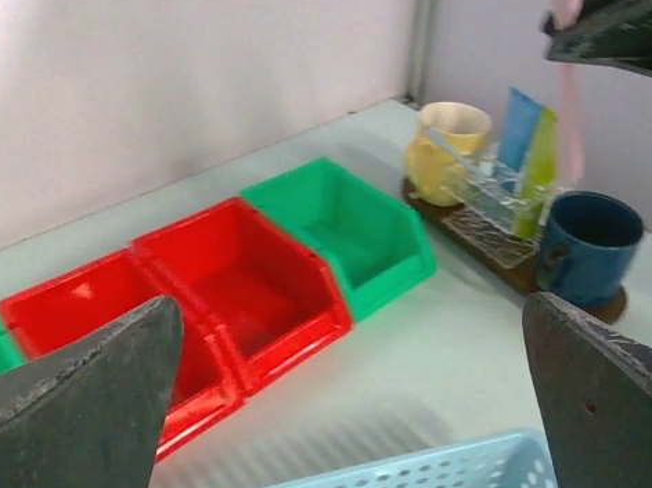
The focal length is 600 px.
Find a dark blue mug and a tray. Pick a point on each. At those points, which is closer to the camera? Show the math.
Dark blue mug: pixel (595, 212), depth ≈ 58.9 cm
Tray: pixel (330, 209), depth ≈ 69.7 cm
Depths: 58.9 < 69.7
Answer: dark blue mug
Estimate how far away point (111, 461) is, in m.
0.11
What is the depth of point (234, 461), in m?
0.47
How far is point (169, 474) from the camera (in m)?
0.46
